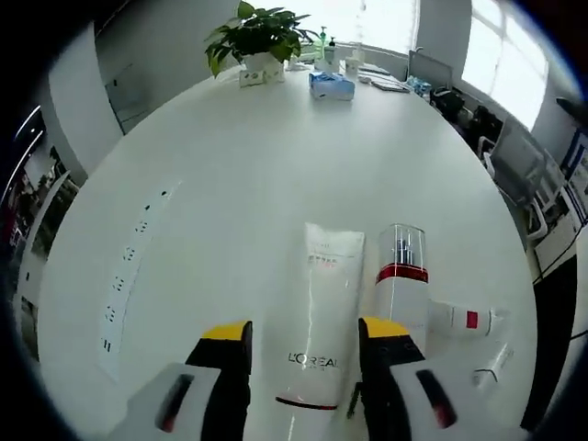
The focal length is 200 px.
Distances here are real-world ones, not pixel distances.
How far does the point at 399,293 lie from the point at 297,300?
0.263ft

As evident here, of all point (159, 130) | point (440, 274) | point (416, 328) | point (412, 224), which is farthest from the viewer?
point (159, 130)

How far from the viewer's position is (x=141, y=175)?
268mm

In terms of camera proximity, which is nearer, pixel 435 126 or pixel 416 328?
pixel 416 328

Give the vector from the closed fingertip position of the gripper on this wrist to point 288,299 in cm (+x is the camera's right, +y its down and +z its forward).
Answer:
(-0.9, 0.4, 2.9)

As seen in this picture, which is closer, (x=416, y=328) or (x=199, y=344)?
(x=199, y=344)

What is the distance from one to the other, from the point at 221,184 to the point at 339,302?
198 millimetres

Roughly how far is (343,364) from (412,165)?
27.3 cm

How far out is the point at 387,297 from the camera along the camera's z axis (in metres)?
0.12

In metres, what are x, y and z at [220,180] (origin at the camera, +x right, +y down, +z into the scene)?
(-0.108, -0.070, 0.234)

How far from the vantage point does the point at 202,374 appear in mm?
53

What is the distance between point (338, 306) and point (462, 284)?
140 mm

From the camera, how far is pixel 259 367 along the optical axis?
4.82 inches

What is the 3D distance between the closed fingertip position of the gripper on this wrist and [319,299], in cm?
3.3

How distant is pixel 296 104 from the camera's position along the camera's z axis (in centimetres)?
37.6

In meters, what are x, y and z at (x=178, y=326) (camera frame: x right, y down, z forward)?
(-0.114, 0.086, 0.136)

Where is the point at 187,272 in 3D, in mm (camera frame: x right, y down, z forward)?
(-114, 39, 166)

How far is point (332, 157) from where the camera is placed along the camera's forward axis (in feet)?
0.83

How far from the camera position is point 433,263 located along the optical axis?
164mm

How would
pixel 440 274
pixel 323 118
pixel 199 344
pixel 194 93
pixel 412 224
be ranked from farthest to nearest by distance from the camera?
pixel 194 93
pixel 323 118
pixel 412 224
pixel 440 274
pixel 199 344

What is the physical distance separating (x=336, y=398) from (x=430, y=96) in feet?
4.80

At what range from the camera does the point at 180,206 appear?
0.21m

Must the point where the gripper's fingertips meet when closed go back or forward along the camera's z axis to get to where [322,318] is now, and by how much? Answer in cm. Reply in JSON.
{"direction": "forward", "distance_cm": 2.0}

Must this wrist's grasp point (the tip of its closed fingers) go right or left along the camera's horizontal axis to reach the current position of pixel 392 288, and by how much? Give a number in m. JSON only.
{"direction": "right", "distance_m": 0.066}

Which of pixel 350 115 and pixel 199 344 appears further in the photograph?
pixel 350 115

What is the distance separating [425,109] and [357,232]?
550mm

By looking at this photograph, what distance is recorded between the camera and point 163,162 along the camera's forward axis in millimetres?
280
